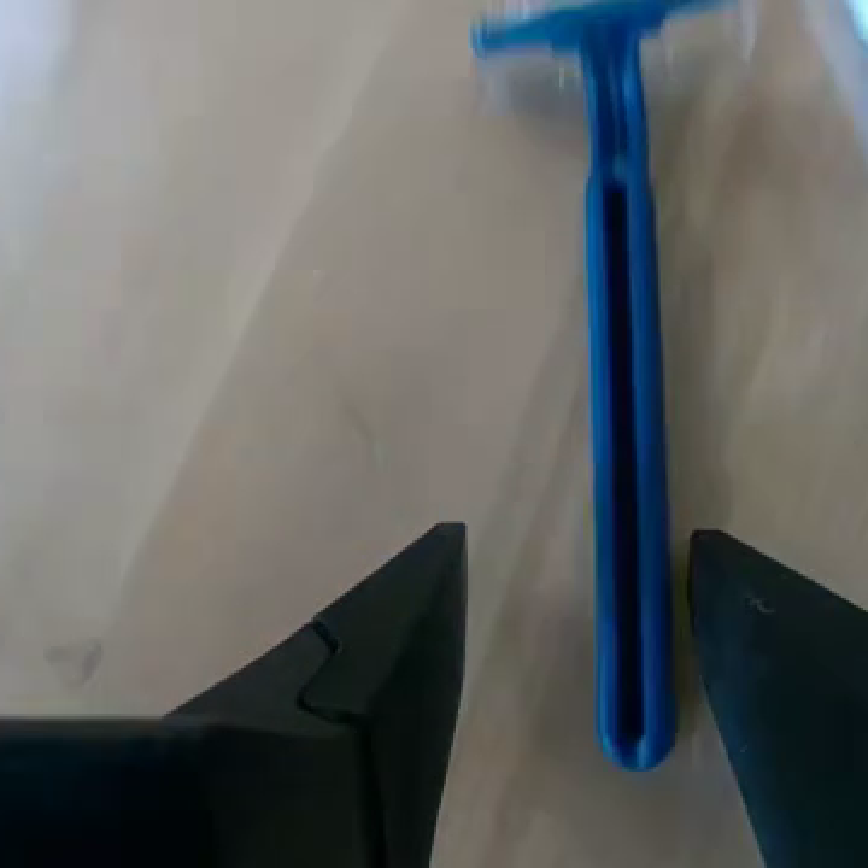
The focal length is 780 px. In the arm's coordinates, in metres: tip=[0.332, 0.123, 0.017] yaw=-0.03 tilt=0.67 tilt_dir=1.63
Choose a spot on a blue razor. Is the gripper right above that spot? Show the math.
Blue razor: pixel (616, 413)
Going straight down, the gripper lands at: (583, 576)
Offset right in the picture ≈ 0.006 m
Offset up in the picture ≈ 0.022 m
Picture right, in the arm's axes = (cos(yaw), sin(yaw)) = (cos(-0.03), sin(-0.03)) = (1.000, -0.030)
Picture up, in the arm's axes = (-sin(yaw), cos(yaw)) = (0.030, 1.000)
Move = offset right · picture right + offset up · picture up = 0.006 · (1.000, -0.030) + 0.022 · (0.030, 1.000) = (0.007, 0.022) m
Goal = tip + move = (0.332, 0.123) + (0.007, 0.022) = (0.339, 0.145) m
Distance to move = √(0.007² + 0.022²) = 0.023 m
Lined up (within 0.02 m)? 0.023 ≥ 0.02, so no
